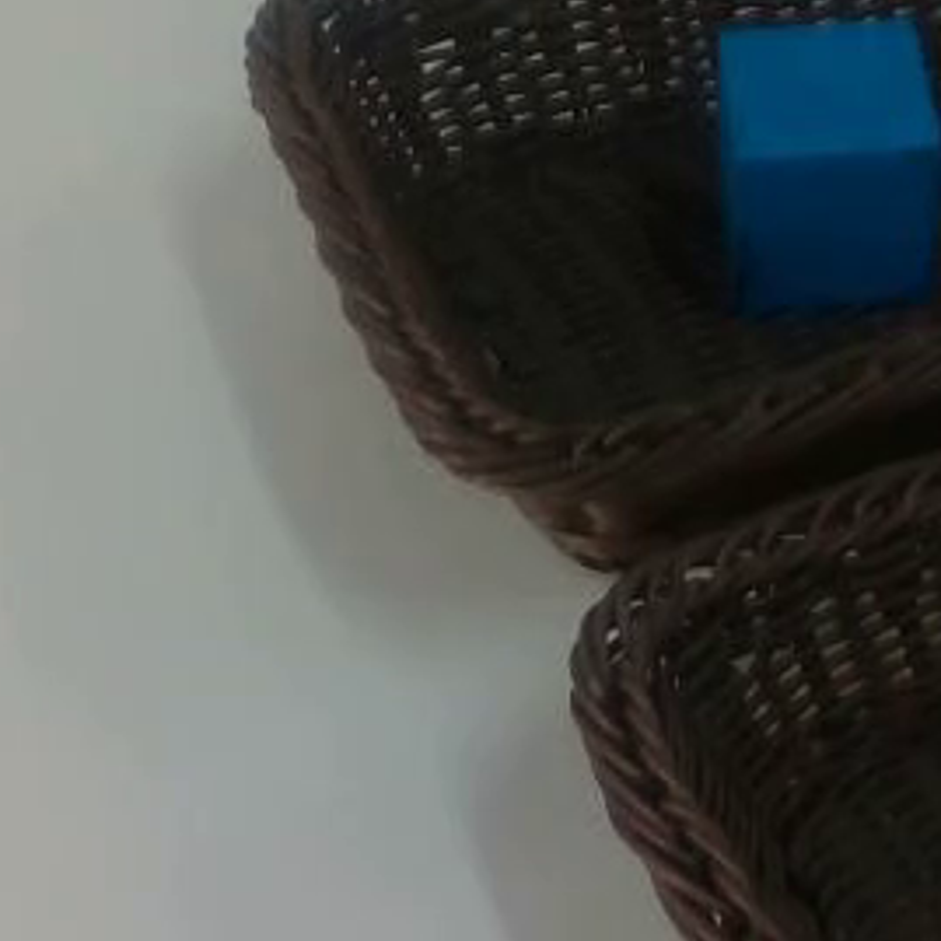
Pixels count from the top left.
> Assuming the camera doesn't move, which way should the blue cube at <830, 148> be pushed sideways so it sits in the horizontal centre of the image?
left
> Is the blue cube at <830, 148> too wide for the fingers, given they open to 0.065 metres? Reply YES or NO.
NO
